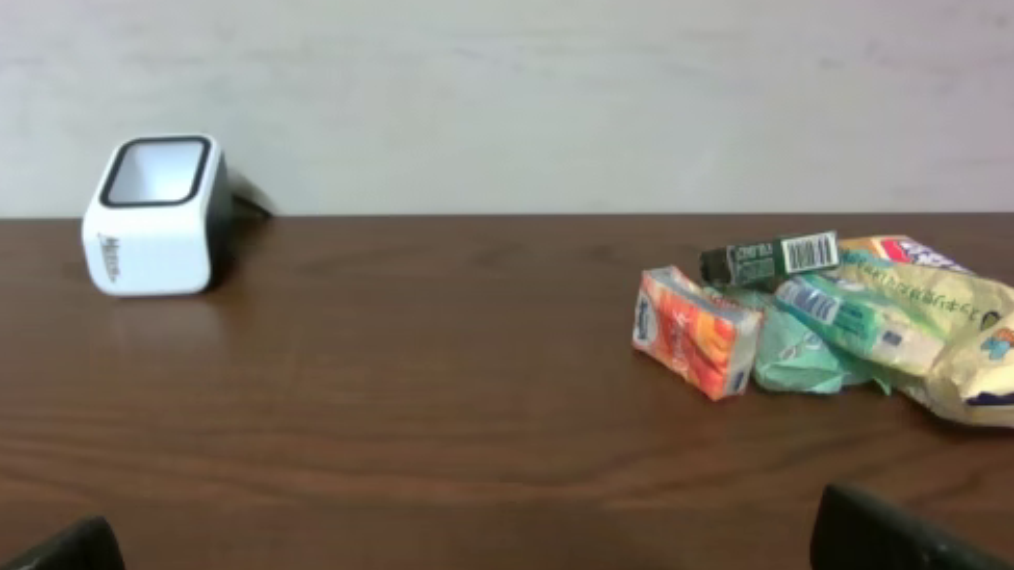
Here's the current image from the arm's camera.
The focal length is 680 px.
What's the orange packet at x=694, y=329's width?
7.1 cm
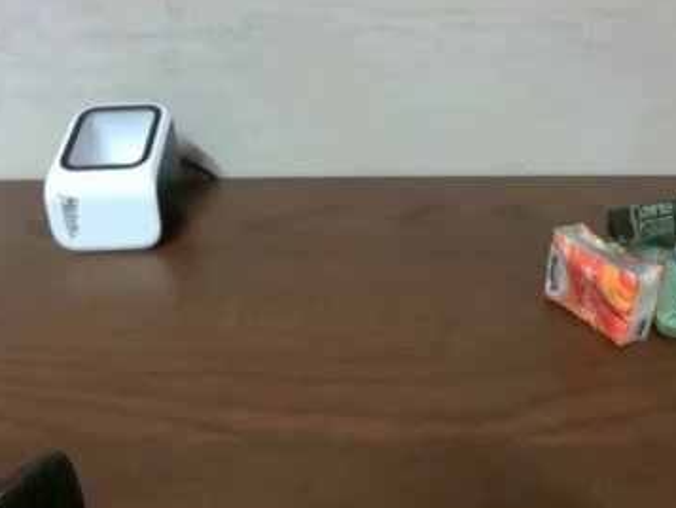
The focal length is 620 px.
What's the orange little box at x=601, y=281's width?
7.0 cm
